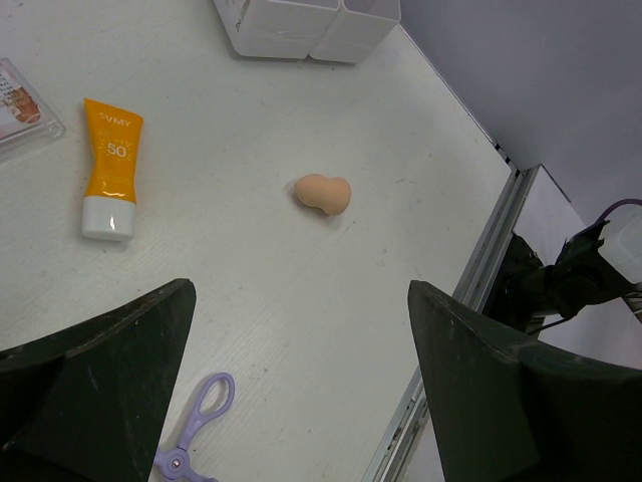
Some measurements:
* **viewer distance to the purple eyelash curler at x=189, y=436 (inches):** 10.9
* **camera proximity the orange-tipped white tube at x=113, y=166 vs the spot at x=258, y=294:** orange-tipped white tube at x=113, y=166
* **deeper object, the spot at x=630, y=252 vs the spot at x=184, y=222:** spot at x=630, y=252
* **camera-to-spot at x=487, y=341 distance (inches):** 3.4
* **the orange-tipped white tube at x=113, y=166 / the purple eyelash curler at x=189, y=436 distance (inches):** 8.0
